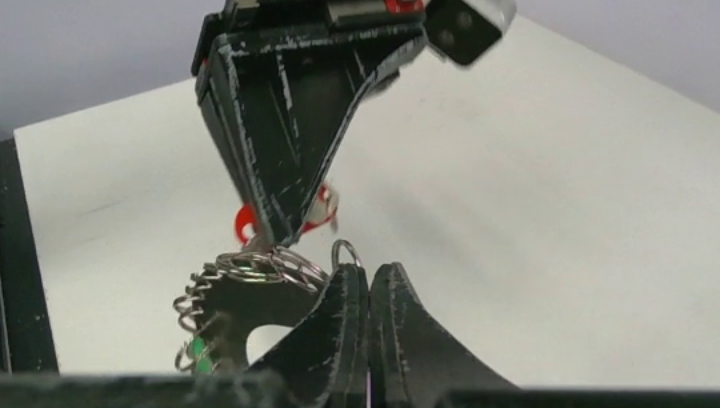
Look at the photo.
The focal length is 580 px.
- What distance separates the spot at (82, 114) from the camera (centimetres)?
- Around 70.6 centimetres.
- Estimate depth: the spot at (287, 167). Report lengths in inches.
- I'd estimate 9.6 inches.
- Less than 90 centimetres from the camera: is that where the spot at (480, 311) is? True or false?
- true
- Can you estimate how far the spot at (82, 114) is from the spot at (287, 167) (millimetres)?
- I get 562 millimetres.
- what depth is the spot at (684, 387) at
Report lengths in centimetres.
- It's roughly 38.6 centimetres from the lens.
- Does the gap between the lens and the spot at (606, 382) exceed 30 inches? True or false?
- false
